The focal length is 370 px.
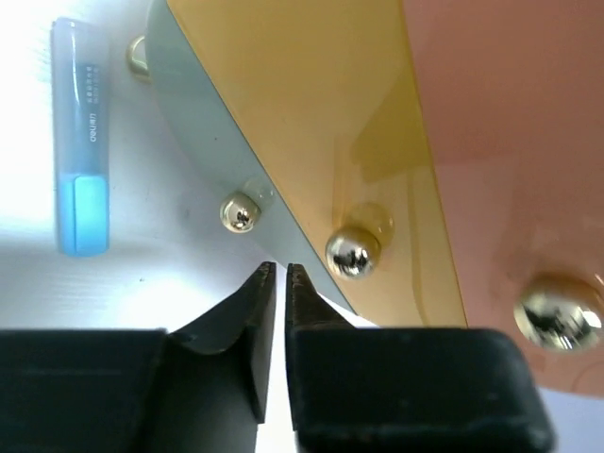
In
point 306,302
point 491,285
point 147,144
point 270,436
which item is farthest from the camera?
point 270,436

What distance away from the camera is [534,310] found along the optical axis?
0.364ft

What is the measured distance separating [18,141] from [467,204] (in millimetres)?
201

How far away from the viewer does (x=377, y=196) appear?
13.3cm

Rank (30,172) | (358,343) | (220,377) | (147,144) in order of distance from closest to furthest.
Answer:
(358,343) < (220,377) < (30,172) < (147,144)

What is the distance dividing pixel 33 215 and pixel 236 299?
149 millimetres

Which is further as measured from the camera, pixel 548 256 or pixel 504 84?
pixel 548 256

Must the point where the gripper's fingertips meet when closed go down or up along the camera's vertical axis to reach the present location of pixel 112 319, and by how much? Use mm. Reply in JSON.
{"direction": "down", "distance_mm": 40}

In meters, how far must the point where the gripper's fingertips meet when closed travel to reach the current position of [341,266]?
0.02

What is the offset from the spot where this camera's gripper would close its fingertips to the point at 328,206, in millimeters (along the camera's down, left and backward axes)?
(-27, -19, -4)

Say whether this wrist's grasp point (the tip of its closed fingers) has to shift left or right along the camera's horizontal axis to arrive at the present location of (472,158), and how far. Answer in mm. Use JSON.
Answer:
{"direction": "right", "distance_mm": 54}

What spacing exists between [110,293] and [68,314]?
2.5 cm

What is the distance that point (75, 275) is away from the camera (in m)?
0.21

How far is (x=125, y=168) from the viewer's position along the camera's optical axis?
0.22m

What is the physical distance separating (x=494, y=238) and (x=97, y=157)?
18.7cm

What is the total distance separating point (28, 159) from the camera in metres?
0.18

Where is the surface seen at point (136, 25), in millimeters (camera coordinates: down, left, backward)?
(-112, 87, -200)

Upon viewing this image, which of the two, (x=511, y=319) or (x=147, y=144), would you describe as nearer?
(x=511, y=319)

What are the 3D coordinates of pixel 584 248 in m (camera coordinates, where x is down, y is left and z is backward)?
(0.005, -0.079, -0.100)

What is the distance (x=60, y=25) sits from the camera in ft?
0.57

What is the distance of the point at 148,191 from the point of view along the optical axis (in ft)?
0.75

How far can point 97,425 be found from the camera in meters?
0.04

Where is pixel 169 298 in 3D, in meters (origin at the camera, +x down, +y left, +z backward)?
(0.048, 0.087, -0.257)

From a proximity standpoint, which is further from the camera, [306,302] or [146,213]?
[146,213]

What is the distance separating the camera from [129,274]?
233mm

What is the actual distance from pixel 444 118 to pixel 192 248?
203 mm

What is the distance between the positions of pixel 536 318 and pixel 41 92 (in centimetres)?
22.9
